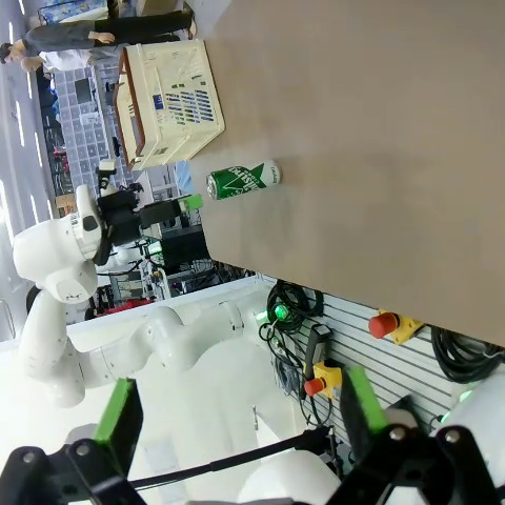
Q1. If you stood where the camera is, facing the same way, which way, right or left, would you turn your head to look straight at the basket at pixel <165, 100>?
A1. left

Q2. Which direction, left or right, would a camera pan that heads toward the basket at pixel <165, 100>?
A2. left

